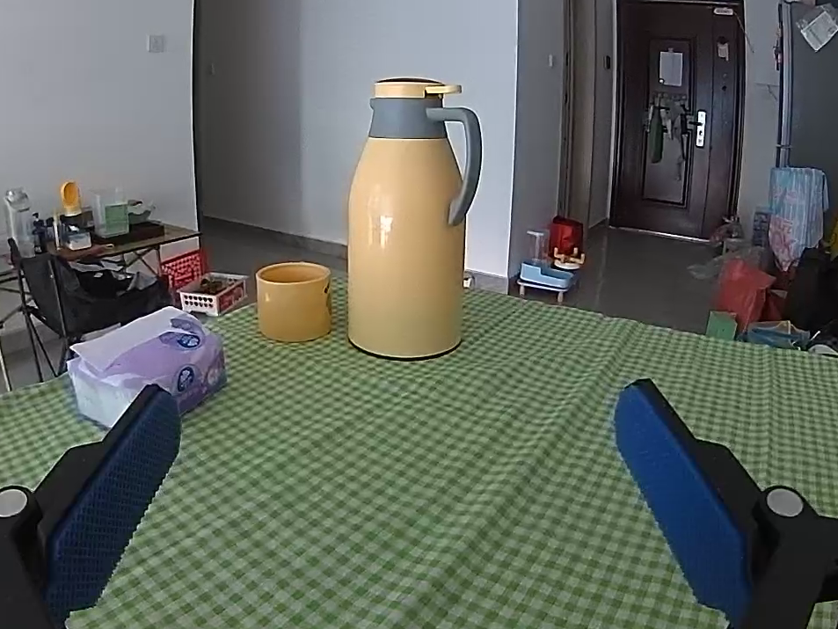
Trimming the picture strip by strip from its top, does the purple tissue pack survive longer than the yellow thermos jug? yes
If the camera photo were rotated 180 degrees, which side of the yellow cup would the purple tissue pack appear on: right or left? right
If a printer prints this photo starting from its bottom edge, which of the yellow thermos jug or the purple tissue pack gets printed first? the purple tissue pack
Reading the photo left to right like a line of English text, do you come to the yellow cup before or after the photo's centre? before
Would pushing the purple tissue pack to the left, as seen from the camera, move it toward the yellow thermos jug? no
